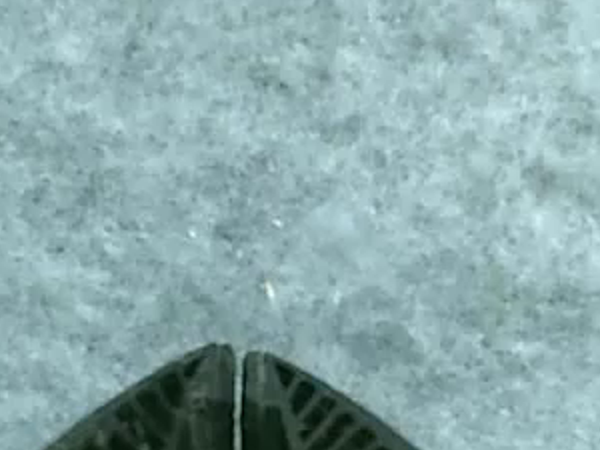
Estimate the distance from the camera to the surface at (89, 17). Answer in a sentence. The surface at (89, 17) sits about 0.142 m away.
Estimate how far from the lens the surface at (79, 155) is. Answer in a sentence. It's 0.140 m away.
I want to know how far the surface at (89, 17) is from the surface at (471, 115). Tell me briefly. Looks like 0.062 m.
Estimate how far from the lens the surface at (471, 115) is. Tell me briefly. Around 0.141 m.
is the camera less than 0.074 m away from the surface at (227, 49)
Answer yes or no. No.
